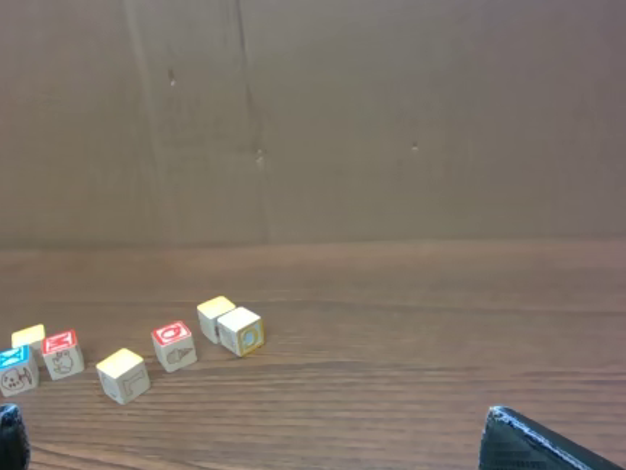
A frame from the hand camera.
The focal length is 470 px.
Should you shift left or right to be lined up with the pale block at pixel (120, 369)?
From what I can see, left.
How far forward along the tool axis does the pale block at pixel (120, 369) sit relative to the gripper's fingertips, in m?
About 0.245 m, forward only.
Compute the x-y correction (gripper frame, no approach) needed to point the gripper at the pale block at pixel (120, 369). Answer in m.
Move 0.110 m to the left and 0.174 m down.
